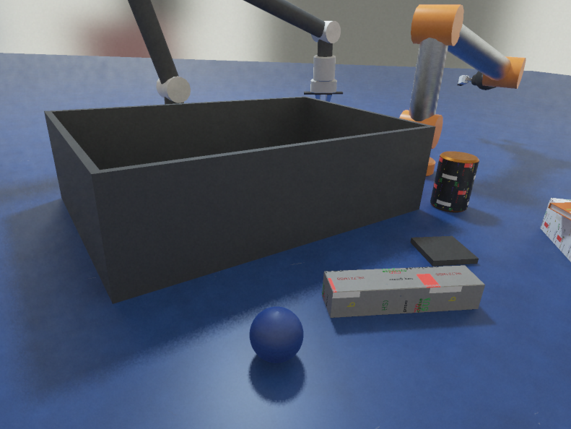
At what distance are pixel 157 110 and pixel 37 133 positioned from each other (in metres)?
0.652

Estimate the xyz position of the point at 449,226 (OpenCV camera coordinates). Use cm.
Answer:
(30.8, 2.2, 74.8)

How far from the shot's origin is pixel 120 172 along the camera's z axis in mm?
442

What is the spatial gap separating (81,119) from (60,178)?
121mm

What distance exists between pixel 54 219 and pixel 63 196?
0.068 metres

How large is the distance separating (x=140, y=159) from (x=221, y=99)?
50.34 inches

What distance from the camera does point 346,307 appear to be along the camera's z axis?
485 millimetres

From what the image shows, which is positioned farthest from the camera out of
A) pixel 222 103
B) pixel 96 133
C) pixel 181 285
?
pixel 222 103

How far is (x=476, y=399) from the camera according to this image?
38.7 cm

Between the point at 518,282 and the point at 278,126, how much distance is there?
648 millimetres

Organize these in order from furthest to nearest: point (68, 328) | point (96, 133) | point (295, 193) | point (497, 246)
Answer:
point (96, 133) > point (497, 246) > point (295, 193) > point (68, 328)

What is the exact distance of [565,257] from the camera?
0.657m

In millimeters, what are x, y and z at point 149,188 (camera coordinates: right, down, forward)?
(-160, -31, 468)

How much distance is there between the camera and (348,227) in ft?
2.321

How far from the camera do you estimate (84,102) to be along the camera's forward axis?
5.789 feet

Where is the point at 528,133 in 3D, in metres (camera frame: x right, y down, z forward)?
(0.961, -0.318, 1.570)

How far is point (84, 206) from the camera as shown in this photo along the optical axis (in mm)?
524

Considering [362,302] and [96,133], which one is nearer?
[362,302]

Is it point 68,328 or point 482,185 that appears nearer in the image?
point 68,328

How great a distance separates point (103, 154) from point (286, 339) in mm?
596

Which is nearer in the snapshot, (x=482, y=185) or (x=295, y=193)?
(x=295, y=193)

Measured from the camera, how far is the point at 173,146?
873 millimetres

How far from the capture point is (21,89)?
2044 mm
